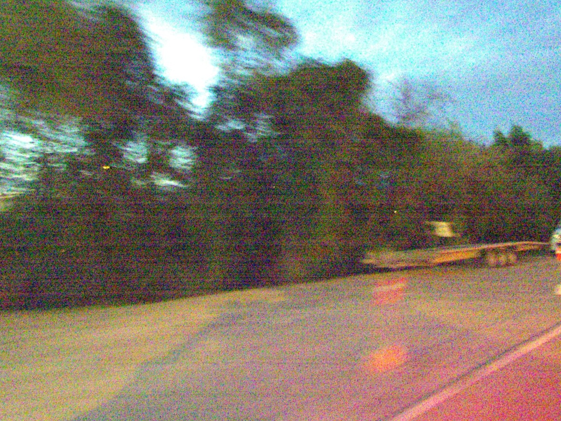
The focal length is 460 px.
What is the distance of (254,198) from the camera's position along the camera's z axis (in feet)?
48.2

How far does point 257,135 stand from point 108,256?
5453 millimetres

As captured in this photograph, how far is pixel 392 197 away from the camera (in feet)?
51.3

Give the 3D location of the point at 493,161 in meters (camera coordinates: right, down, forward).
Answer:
(8.82, -1.97, 20.29)

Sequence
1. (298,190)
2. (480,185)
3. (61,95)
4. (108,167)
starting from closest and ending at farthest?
(61,95), (108,167), (298,190), (480,185)

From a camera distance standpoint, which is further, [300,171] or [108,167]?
[300,171]

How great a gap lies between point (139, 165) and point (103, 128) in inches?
58.1

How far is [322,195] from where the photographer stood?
1304cm

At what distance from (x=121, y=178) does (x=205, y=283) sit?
350 cm

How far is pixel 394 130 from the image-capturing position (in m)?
14.6

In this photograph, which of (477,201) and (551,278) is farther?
(477,201)

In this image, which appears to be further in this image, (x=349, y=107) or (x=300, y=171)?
(x=300, y=171)

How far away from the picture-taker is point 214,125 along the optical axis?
12403 mm

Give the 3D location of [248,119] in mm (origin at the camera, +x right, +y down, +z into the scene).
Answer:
(-924, -2459, 12857)

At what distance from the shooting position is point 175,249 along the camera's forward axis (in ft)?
43.1

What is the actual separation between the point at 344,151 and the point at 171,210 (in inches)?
212

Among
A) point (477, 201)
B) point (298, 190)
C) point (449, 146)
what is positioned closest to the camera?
point (298, 190)

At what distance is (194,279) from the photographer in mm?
12191

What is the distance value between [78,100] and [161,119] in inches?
150

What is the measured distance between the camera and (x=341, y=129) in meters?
12.6

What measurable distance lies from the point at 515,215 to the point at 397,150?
1180cm

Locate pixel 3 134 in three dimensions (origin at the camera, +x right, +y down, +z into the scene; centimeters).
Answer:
(-580, -153, 903)

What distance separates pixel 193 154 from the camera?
12.1 meters
